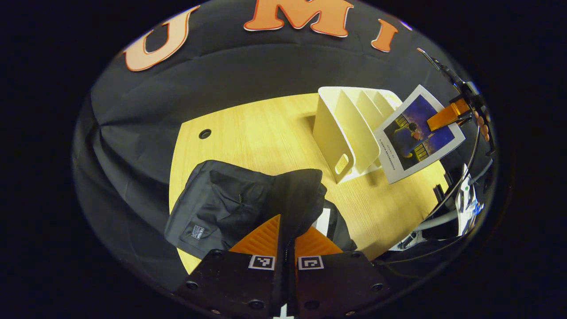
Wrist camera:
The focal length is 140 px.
farther of the bookshelf at column 350, row 133 and the spot at pixel column 256, row 250 ... bookshelf at column 350, row 133
the wooden bench at column 266, row 129 camera range (meters) ... 0.521
spatial distance the wooden bench at column 266, row 129 to the spot at pixel column 256, row 250 (meters) ... 0.493
the spot at pixel column 285, row 59 distance to camera (meters) ... 0.395
the spot at pixel column 323, row 110 compared to the spot at pixel column 246, row 87, nearer ... spot at pixel column 323, row 110
distance camera to the spot at pixel column 290, row 89 (meters) ... 0.571
